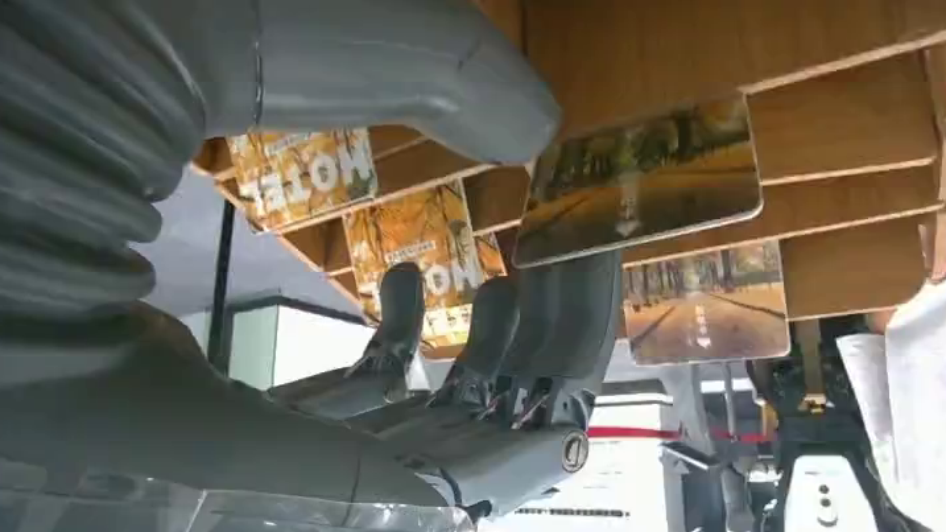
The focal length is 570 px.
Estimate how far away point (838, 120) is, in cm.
14.4
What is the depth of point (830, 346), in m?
2.004
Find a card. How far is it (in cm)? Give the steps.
Pixel: (651, 181)
Opposite edges: (527, 207), (753, 155)
Apparent size = sqrt((753 - 527)^2 + (207 - 155)^2) = 232 px
Actual size: about 5.7 cm
Depth = focal length * actual size / apparent size = 570 * 5.7 / 232 = 14.0 cm
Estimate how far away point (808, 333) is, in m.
2.038
